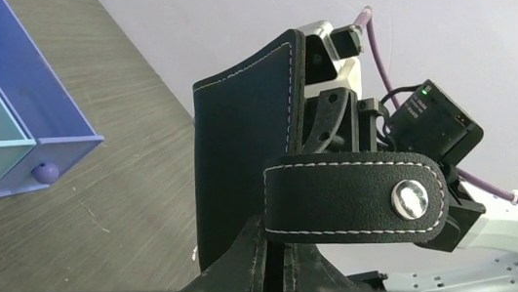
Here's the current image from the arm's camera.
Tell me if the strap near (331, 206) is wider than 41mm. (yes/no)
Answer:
no
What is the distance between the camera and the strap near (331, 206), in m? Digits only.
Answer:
0.096
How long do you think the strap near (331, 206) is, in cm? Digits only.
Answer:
4.2
